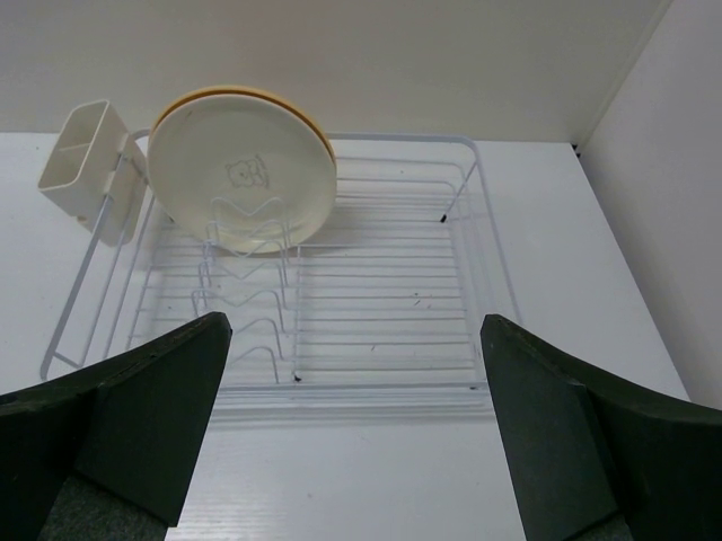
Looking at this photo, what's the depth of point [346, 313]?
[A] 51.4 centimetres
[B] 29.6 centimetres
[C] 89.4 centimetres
[A] 51.4 centimetres

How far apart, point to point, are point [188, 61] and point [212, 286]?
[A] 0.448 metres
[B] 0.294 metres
[B] 0.294 metres

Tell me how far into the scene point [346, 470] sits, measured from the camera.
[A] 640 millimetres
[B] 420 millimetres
[B] 420 millimetres

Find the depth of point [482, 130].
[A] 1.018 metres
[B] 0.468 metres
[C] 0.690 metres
[C] 0.690 metres

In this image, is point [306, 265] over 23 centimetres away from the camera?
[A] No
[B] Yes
[B] Yes

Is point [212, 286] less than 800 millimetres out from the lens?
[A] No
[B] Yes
[B] Yes

